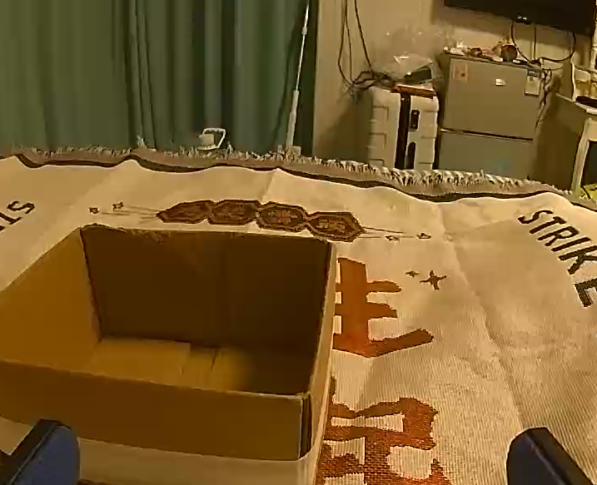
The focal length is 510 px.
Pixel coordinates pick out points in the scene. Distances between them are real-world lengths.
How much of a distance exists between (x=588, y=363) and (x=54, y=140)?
1.87 metres

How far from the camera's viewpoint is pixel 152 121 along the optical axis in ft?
7.95

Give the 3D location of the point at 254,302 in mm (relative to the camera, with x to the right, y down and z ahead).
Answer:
(-36, 49, 418)

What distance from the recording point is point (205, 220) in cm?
64.2

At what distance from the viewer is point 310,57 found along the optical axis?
7.400 ft

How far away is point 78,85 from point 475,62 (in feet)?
5.15

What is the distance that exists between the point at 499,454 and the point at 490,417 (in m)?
0.04

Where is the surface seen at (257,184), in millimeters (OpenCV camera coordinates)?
(-58, -84, 734)

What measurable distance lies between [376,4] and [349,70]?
0.33m

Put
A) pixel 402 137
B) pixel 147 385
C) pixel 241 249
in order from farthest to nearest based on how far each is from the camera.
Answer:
1. pixel 402 137
2. pixel 241 249
3. pixel 147 385

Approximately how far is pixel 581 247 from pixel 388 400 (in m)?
0.26

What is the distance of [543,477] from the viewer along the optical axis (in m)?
0.09

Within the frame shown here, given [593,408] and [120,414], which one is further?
[593,408]

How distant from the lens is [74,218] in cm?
63.1

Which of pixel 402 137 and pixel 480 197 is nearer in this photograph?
pixel 480 197

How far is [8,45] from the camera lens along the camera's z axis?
1.39 meters

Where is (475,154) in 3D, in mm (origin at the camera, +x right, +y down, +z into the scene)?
(718, -365, 1984)

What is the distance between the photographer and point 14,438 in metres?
0.27

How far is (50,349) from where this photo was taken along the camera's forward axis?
14.20 inches

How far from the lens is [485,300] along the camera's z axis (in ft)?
1.52

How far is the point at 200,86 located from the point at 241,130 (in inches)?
11.71

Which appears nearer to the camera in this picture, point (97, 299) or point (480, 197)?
point (97, 299)

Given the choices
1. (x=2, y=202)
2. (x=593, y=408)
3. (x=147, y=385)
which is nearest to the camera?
(x=147, y=385)
